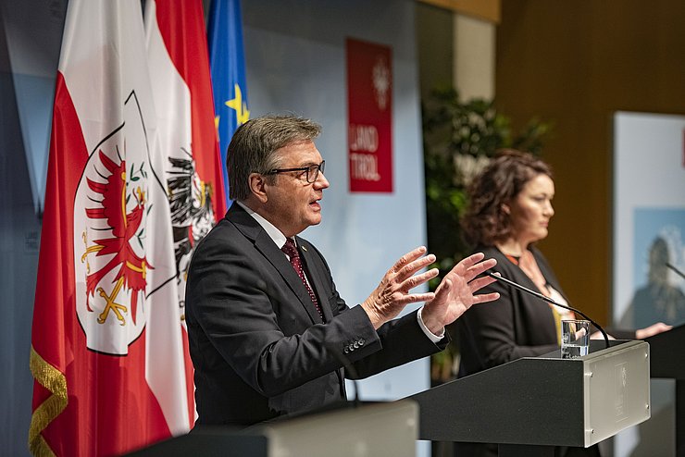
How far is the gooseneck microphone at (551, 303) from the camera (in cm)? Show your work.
Opposite edges: (485, 271), (608, 345)
Actual size across the view ≈ 36.1 cm
Size in pixels = √((608 - 485)² + (345 - 271)²) = 144 px
Focal length ≈ 1990 px
Depth = focal length · actual size / size in pixels = 1990 · 36.1 / 144 = 498.9 cm
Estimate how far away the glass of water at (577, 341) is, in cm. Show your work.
Opposite edges: (575, 319), (575, 358)
Actual size across the view ≈ 9.6 cm
Size in pixels = 358 - 319 = 39 px
Depth = focal length · actual size / size in pixels = 1990 · 9.6 / 39 = 489.8 cm
